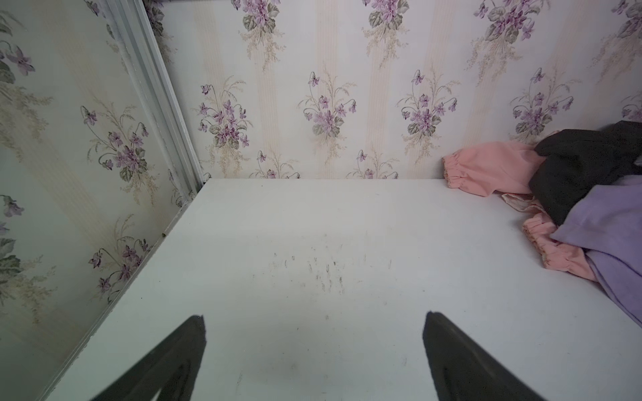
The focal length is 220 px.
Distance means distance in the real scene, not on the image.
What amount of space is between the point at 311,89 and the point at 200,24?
0.24 metres

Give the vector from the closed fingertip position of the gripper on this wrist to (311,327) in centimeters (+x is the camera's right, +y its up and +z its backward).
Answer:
(-0.6, -9.3, -17.3)

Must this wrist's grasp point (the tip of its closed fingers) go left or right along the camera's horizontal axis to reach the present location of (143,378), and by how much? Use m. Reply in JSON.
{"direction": "left", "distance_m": 0.048}

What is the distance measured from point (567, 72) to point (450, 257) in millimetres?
438

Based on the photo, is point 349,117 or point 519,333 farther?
point 349,117

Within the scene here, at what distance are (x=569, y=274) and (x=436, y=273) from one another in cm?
17.8

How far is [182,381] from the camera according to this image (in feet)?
0.26

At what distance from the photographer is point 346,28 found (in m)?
0.42

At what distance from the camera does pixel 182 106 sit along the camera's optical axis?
1.621 ft

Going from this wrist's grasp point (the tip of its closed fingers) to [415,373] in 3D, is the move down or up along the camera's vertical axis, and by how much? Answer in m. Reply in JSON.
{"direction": "down", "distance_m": 0.117}

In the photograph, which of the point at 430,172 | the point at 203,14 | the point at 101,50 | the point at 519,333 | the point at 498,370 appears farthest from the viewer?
the point at 430,172

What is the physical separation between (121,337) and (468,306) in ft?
1.37

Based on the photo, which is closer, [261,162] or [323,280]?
[323,280]

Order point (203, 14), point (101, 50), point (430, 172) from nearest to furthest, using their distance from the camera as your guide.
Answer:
1. point (101, 50)
2. point (203, 14)
3. point (430, 172)

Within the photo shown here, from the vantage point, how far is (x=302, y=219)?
415 millimetres

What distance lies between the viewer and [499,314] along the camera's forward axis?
0.27m

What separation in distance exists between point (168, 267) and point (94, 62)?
0.30 meters

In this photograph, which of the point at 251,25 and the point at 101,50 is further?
the point at 251,25

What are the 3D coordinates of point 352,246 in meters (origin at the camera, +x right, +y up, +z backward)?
(0.057, -0.073, -0.362)

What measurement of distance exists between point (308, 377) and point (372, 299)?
113mm

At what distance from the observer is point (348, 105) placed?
48.2cm

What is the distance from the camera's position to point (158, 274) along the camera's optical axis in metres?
0.33

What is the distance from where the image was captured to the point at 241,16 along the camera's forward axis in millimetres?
421

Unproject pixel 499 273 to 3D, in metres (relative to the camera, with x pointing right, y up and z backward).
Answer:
(0.255, -0.100, -0.315)

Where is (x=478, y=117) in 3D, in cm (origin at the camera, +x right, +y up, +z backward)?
(34.9, 16.2, -48.4)

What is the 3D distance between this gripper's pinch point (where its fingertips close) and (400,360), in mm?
203

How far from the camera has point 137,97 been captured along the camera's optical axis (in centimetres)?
40.7
